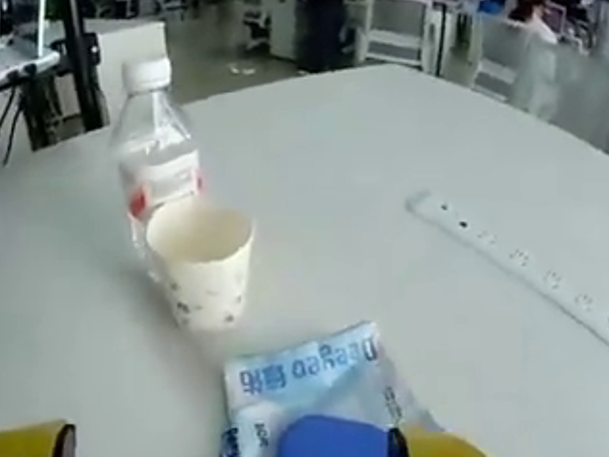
How far away from the viewer does the white power strip near (527, 274) sit in centimeters?
=> ~35.9 cm
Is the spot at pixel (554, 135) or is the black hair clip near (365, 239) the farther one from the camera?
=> I don't see any black hair clip in this image.
